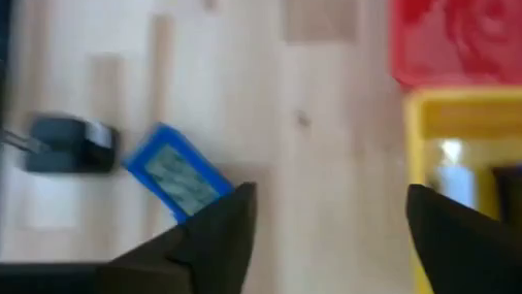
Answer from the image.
Input: If the goal is to get the blue clock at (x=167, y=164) nearer the photo's vertical midline, should I tap its right or left side?
Output: left
Input: If the left half of the photo were blacked out, could you still see the part of the yellow tray at (x=511, y=126)?
Output: yes
